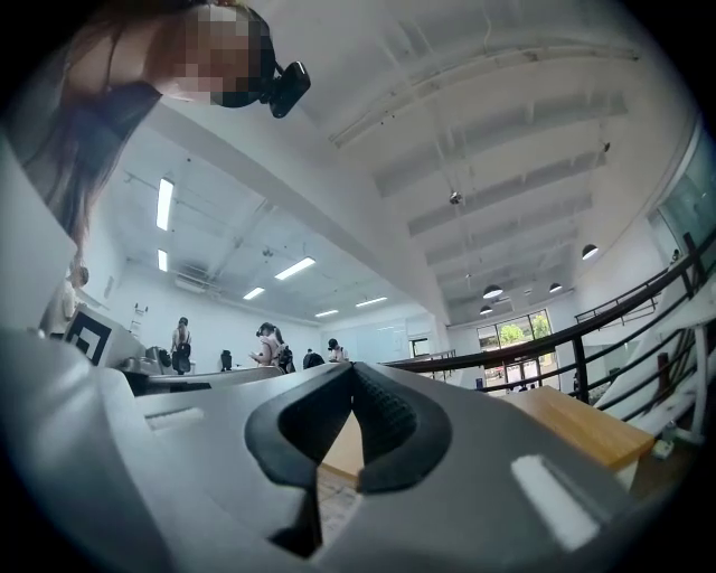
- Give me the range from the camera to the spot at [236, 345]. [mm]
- 4615 millimeters
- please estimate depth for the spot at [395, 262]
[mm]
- 2321 millimeters
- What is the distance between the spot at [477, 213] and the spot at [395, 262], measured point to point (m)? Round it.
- 2.36 meters
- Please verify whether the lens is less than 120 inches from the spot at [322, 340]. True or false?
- false
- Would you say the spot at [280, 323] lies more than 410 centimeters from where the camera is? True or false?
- true
